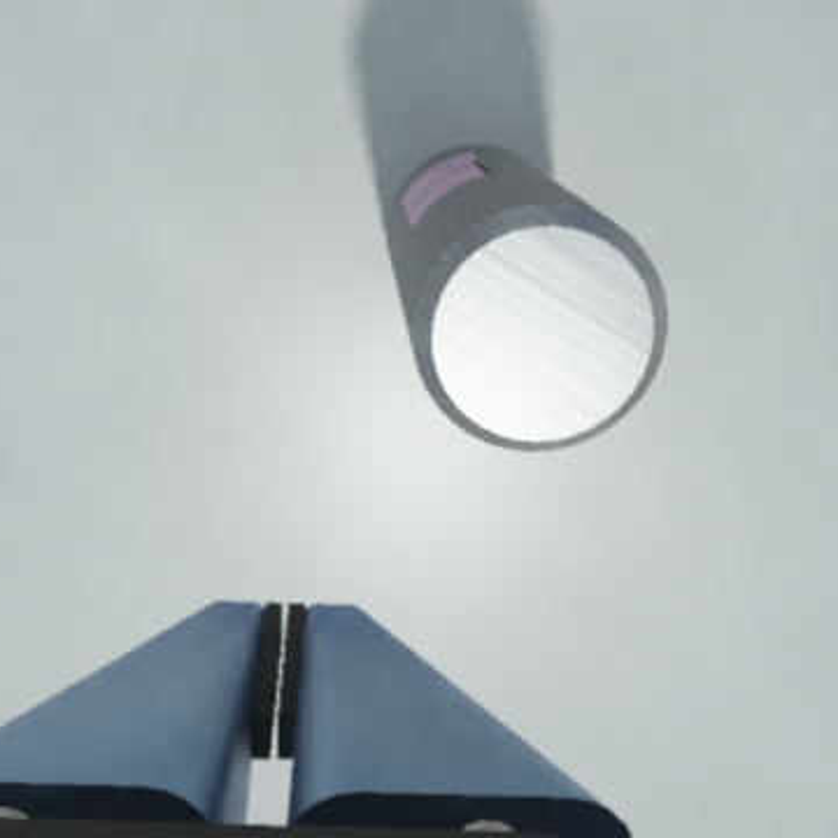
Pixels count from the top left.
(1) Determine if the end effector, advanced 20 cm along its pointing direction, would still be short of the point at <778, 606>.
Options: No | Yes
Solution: Yes
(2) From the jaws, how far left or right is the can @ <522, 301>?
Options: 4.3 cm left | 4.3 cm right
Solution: 4.3 cm right
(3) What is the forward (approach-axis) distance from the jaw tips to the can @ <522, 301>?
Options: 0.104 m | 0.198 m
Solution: 0.104 m
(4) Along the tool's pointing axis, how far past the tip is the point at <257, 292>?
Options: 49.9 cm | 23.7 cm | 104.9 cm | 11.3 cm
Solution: 23.7 cm
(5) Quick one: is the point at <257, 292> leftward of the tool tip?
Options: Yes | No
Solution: Yes
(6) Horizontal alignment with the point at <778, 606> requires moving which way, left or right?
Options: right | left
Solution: right
